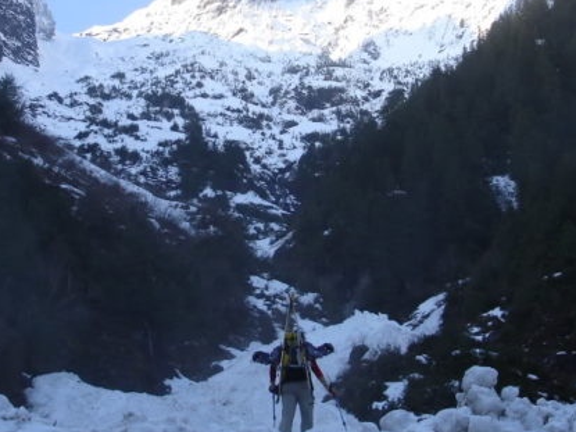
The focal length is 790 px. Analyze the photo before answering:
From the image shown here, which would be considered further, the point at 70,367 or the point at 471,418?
the point at 70,367

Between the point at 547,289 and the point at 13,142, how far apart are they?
37.2m

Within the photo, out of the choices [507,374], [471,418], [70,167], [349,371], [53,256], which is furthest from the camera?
[70,167]

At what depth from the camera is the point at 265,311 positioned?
56.1 m

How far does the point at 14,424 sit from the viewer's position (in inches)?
310

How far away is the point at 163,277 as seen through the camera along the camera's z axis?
45.8 metres

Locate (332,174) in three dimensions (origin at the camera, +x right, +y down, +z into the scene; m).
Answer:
(3.84, -3.66, 68.82)

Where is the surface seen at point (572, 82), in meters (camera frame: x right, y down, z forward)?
(19.38, -9.13, 54.12)

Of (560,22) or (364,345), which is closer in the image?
(364,345)

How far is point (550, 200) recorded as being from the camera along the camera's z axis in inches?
1534

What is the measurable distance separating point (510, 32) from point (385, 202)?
73.1ft

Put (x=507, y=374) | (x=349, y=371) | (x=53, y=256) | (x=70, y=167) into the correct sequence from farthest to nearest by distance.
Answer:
(x=70, y=167) > (x=53, y=256) > (x=349, y=371) > (x=507, y=374)

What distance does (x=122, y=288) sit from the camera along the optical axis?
4154 cm

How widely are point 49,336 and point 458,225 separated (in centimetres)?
2556

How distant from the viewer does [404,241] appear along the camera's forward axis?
5016 centimetres

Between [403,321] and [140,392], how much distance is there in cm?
1521

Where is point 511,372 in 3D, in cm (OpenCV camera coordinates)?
(667, 466, 2436)

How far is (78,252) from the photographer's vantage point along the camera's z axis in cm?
4158

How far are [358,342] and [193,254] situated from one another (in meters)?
25.7

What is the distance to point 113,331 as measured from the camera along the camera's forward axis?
40023 mm

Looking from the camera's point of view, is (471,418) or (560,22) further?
(560,22)

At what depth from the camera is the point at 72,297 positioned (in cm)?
3834

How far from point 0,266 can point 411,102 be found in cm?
4394
